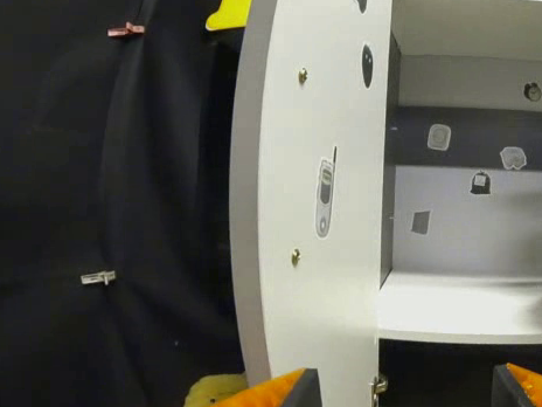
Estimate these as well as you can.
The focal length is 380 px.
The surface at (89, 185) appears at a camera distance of 0.899 meters.
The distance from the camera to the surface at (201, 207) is 0.942 meters.
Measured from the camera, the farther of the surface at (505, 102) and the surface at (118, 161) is the surface at (118, 161).
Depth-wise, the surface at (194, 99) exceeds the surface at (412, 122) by 0.345 meters.
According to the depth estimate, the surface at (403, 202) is 0.616 meters from the camera.
